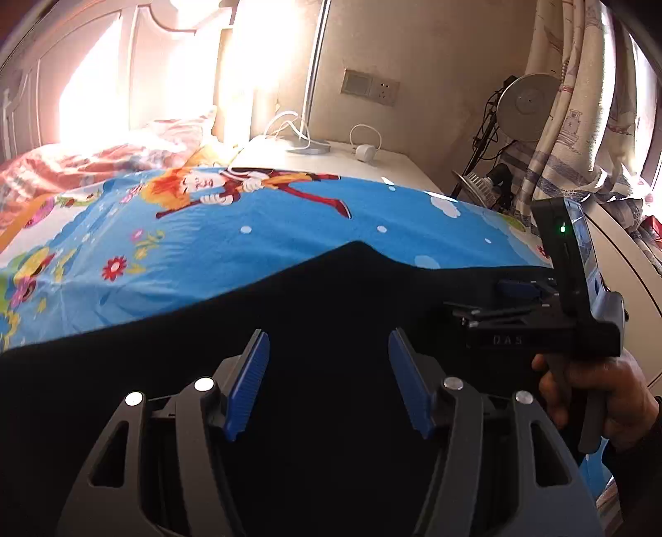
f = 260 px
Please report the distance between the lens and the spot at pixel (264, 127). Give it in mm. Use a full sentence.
The spot at pixel (264, 127) appears at a camera distance of 688 mm.
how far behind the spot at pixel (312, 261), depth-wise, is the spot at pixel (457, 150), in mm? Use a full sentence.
Taking the spot at pixel (312, 261) as the reference, the spot at pixel (457, 150) is farther away by 576 mm.
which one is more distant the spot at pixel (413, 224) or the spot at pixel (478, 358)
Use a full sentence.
Of the spot at pixel (413, 224) and the spot at pixel (478, 358), the more remote from the camera is the spot at pixel (413, 224).
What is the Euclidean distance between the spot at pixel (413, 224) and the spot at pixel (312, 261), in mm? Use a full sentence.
The real-world distance between the spot at pixel (413, 224) and the spot at pixel (312, 261) is approximately 206 mm.
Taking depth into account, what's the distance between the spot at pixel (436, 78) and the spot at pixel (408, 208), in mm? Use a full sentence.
The Euclidean distance from the spot at pixel (436, 78) to the spot at pixel (408, 208) measures 607 mm.
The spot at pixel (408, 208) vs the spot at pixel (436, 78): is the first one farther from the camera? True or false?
false
